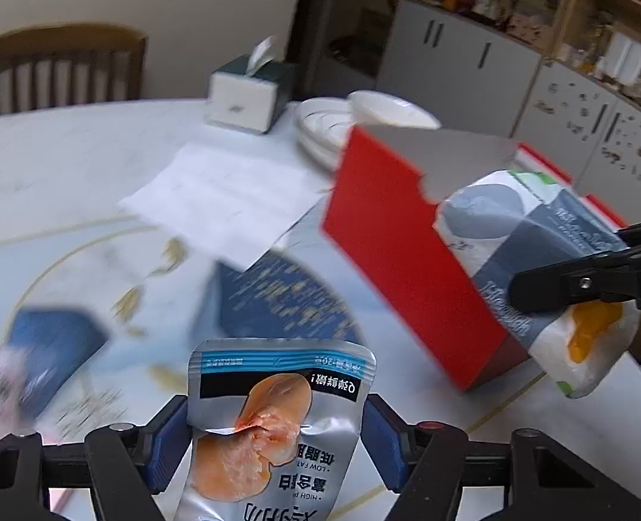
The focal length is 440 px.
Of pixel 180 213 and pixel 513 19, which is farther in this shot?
pixel 513 19

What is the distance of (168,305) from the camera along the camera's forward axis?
0.300m

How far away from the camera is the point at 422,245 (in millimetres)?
322

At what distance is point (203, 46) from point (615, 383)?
4.240 feet

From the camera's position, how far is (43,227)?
0.327 m

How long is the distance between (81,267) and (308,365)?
243mm

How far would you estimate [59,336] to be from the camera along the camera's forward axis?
250 mm

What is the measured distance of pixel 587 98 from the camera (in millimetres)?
1639

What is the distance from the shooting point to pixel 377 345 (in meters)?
0.323

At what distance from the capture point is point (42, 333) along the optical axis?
0.811 ft

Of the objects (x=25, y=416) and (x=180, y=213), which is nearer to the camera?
(x=25, y=416)

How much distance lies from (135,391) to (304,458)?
0.149 metres

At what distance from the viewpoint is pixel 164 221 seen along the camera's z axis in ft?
1.222

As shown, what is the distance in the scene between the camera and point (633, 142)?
1505 mm

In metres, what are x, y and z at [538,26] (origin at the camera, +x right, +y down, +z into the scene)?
(1.125, -1.198, 1.849)

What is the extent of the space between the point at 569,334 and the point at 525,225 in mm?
50

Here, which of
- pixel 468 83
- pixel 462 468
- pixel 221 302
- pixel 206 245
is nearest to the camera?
pixel 462 468

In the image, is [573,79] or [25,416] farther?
[573,79]

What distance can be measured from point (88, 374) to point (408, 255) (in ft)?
0.783

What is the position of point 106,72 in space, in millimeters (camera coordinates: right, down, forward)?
(-554, -516, 1019)

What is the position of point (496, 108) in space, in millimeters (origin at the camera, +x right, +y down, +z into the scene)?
(887, -767, 2023)

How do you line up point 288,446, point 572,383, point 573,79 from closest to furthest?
1. point 288,446
2. point 572,383
3. point 573,79

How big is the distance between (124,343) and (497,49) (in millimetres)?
2261
